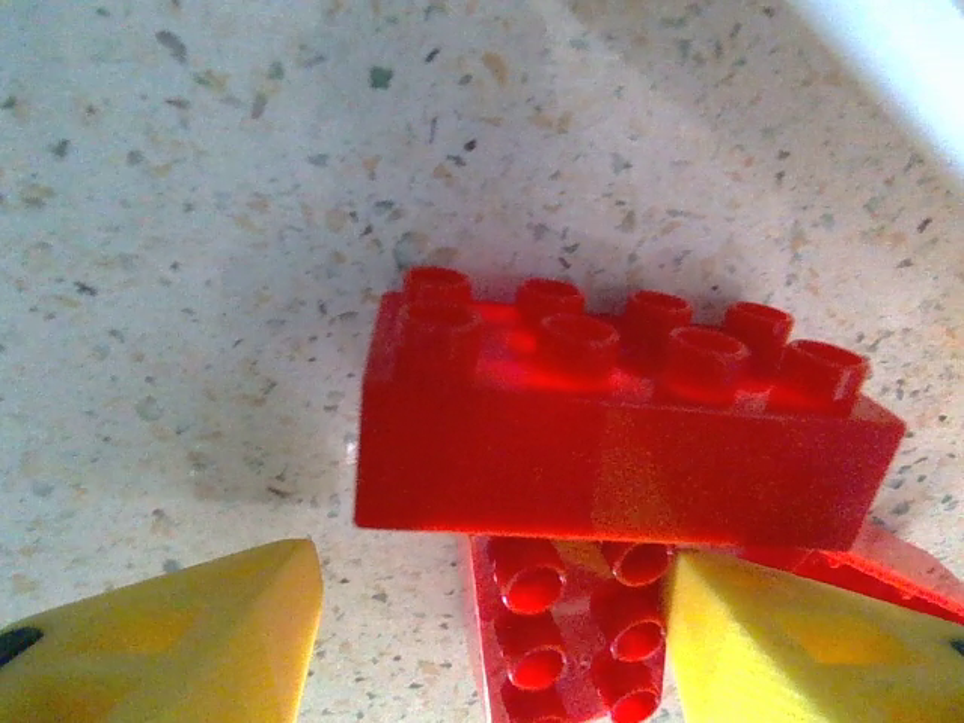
What's your best estimate of how long the longer red lego located at [533, 417] is (cm)? Tell me briefly.
6.3cm end to end.

gripper aperture needed for the longer red lego located at [533, 417] (cm)? Tell me briefly.
Around 3.5cm, I'd say.

Tell me the distance between the camera and the small red plastic brick located at [580, 658]. Give it in cm. Answer in a sentence.
The camera is 9.8cm from the small red plastic brick located at [580, 658].

So how far away from us is the longer red lego located at [533, 417] in this picture (cm)? Tell me briefly.
6.5cm, roughly.

